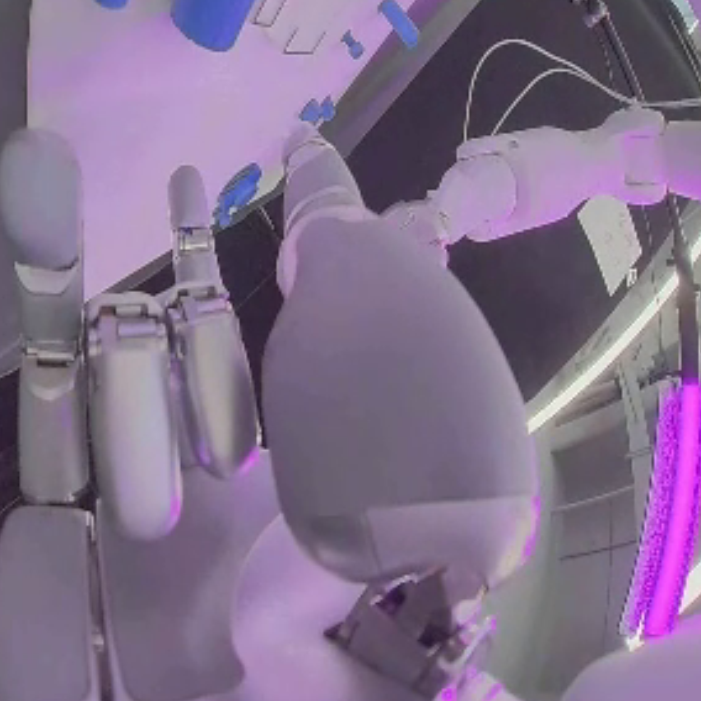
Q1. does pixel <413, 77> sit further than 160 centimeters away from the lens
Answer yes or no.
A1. no

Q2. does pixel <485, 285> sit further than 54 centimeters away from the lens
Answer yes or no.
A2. yes

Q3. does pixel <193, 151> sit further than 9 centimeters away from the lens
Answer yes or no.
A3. yes

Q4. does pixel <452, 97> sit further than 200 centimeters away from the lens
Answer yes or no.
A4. no

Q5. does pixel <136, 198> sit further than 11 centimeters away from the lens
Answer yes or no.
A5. yes

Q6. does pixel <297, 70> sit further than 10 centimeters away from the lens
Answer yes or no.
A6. yes

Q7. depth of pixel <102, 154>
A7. approx. 13 centimeters

